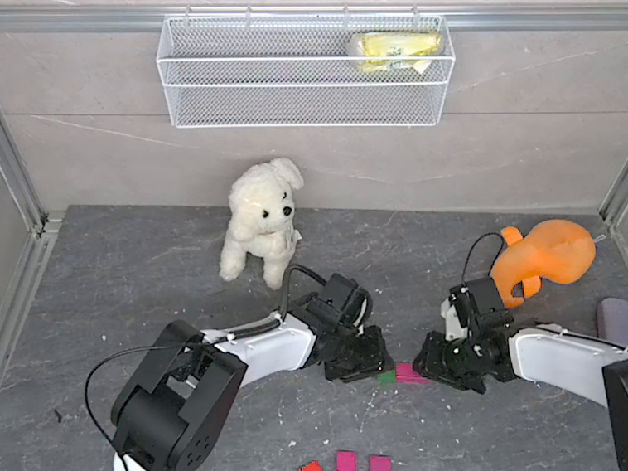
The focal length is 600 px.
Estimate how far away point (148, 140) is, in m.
1.140
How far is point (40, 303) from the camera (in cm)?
110.0
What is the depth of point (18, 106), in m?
1.081
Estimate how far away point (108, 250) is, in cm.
118.2
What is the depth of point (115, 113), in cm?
109.2
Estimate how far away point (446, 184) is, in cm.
120.7
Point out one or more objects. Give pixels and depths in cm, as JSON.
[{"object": "upright magenta block", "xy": [345, 461], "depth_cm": 88.8}, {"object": "white plush dog", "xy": [263, 207], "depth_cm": 98.2}, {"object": "yellow packet in basket", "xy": [417, 51], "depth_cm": 86.1}, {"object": "white wire mesh basket", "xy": [345, 70], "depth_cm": 91.0}, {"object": "purple glasses case", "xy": [619, 321], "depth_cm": 103.5}]
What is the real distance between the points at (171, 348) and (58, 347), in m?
0.531
